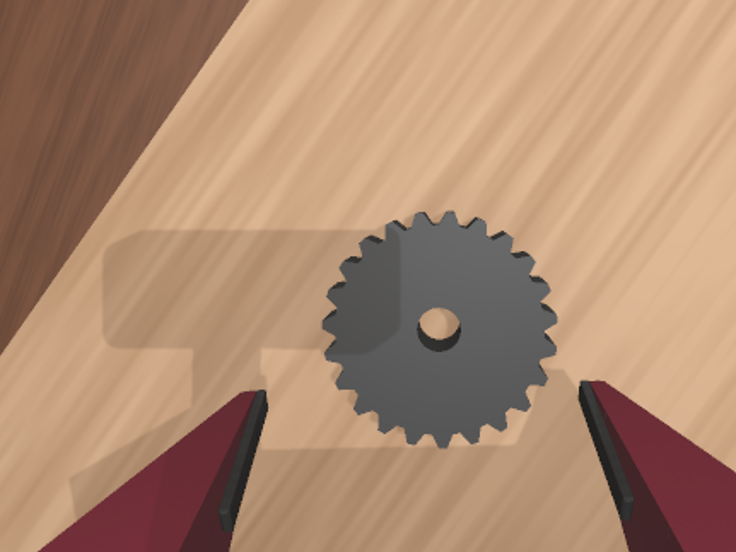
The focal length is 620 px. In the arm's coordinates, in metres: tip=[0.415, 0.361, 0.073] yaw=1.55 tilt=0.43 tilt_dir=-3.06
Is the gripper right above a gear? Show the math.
Gear: at (426, 364)
Where the gripper would land: (424, 381)
Error right in the image ≈ 0.001 m
Error up in the image ≈ 0.004 m
Image right, in the arm's axes = (cos(yaw), sin(yaw)) = (cos(1.55), sin(1.55)) = (0.021, 1.000)
Image up, in the arm's axes = (-sin(yaw), cos(yaw)) = (-1.000, 0.021)
Move = error right * image right + error up * image up = 0.001 * (0.021, 1.000) + 0.004 * (-1.000, 0.021) = (-0.004, 0.001) m
New position = tip + move = (0.415, 0.361) + (-0.004, 0.001) = (0.411, 0.362) m
Distance to move = sqrt((-0.004)^2 + 0.001^2) = 0.004 m
Lined up (within 0.02 m)? 0.004 < 0.02, so yes
